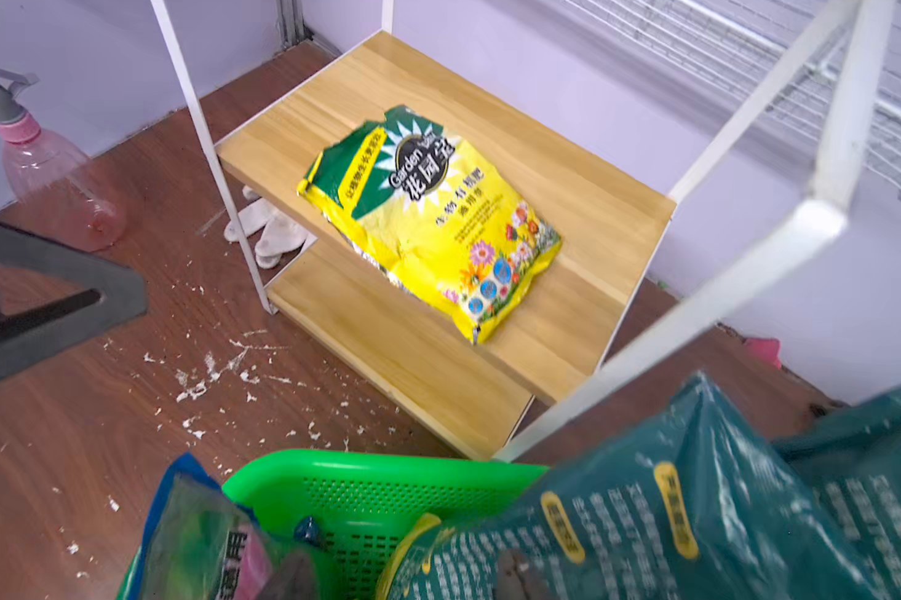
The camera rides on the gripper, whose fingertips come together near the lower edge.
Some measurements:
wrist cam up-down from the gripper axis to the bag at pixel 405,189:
0.054 metres up
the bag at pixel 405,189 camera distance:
0.247 metres
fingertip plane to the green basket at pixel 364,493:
0.189 metres
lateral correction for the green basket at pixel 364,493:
Left
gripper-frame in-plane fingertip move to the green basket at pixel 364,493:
0.033 metres left, then 0.168 metres down
